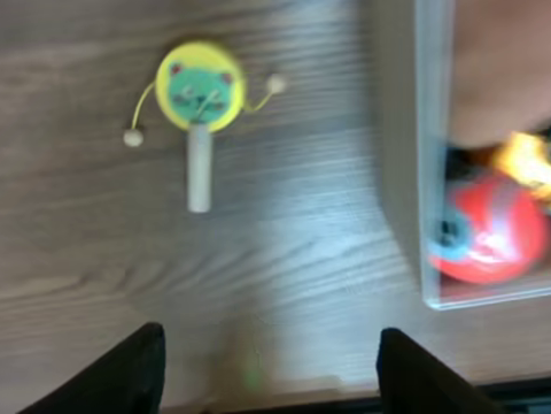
Tell me how far into the scene the spot at pixel <427, 253> sits, measured from the camera. Roughly is fine. 0.18 meters
Say which is more distant from the camera: the spot at pixel <49, 258> or the spot at pixel <386, 28>. the spot at pixel <49, 258>
Checking: how far is the spot at pixel <194, 175> from my camera right now? Roughly is fine. 0.24 meters
What distance is the spot at pixel <486, 383> from the camera at? Roughly is fine. 0.38 meters
Determine whether the spot at pixel <251, 384> or the spot at pixel <72, 231> is closer to the camera. the spot at pixel <72, 231>
